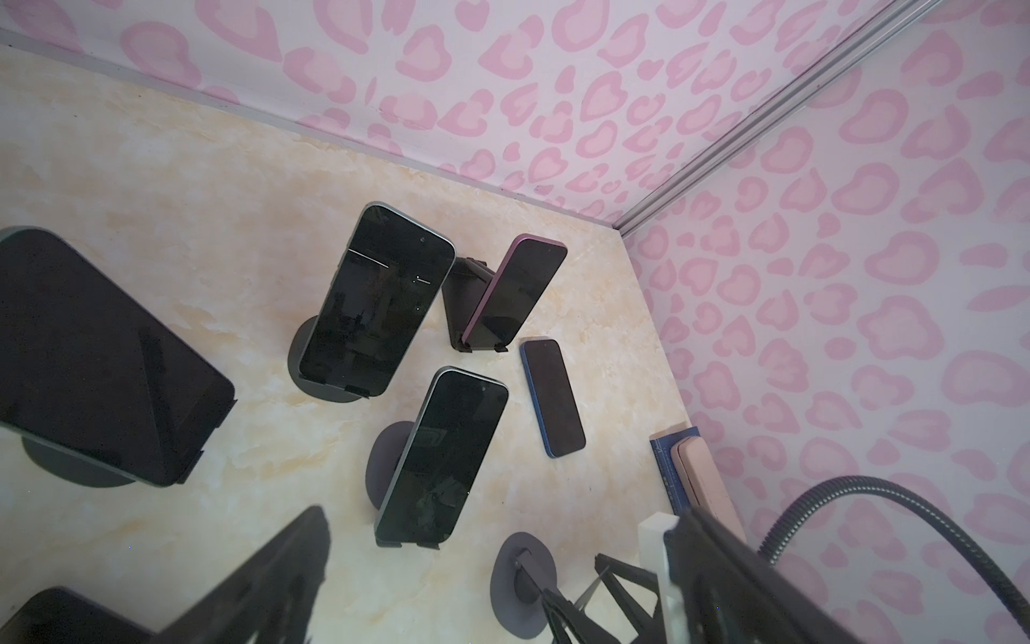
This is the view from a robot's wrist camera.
Sanity check: how long is the purple-edged phone near (534,258) really?
(A) 25.7 centimeters (B) 14.7 centimeters
Answer: B
Is the purple-edged phone near (534,258) or the blue-edged phone near (552,396) the nearer one?
(A) the purple-edged phone (B) the blue-edged phone
Answer: A
i need the depth for the round grey-based stand near (516,605)
(A) 93.5 centimeters (B) 57.8 centimeters (C) 35.7 centimeters
Answer: C
